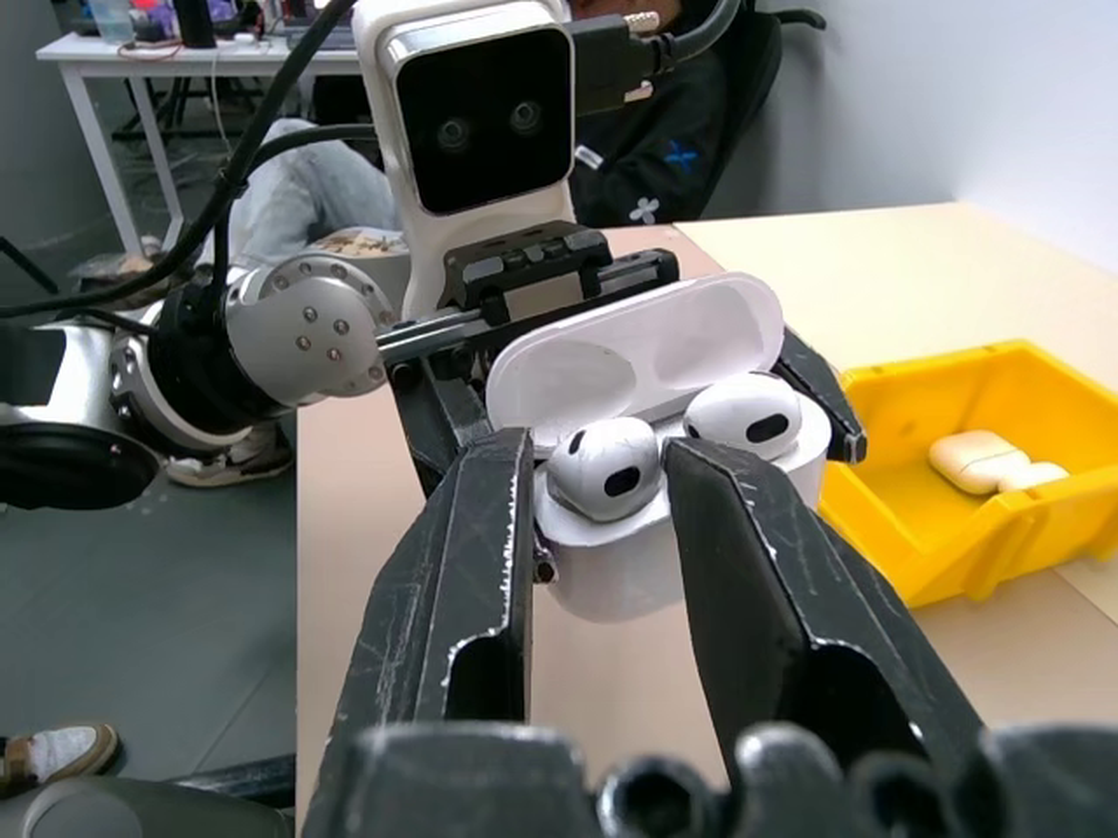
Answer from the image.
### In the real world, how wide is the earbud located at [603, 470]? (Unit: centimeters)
My estimate is 1.8 cm.

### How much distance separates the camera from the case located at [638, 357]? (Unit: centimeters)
Maybe 11.9 cm.

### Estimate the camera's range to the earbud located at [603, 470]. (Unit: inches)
4.2 in or so.

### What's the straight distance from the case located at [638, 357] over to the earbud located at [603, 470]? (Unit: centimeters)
Roughly 2.3 cm in a straight line.

